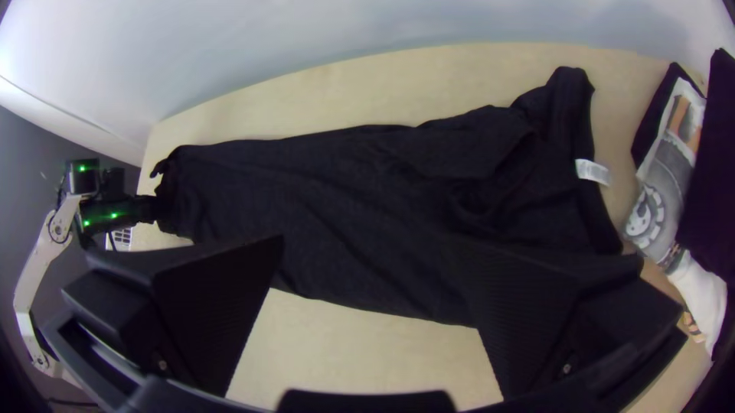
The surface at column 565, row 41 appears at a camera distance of 253 mm.
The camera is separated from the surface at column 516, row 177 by 175 mm.
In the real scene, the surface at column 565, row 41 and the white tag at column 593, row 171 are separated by 223 mm, point to point.
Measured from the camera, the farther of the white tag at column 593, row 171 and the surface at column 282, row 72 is the surface at column 282, row 72.
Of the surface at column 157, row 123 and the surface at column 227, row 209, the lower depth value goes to the surface at column 227, row 209.
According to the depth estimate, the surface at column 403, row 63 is 279 mm from the camera.
